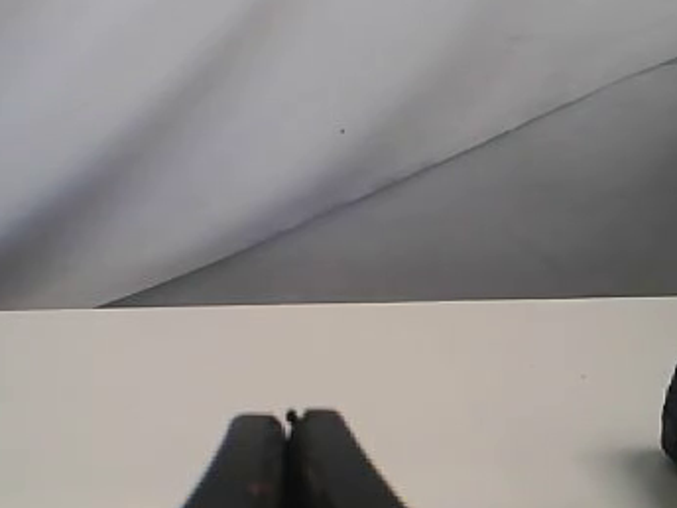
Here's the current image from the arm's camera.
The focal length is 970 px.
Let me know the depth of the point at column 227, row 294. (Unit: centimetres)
97.4 cm
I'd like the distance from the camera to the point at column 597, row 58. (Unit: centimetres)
99.9 cm
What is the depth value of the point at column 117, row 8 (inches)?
32.9 in
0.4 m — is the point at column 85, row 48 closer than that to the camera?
no
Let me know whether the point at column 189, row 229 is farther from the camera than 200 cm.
no
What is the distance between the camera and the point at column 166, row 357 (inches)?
24.8 in
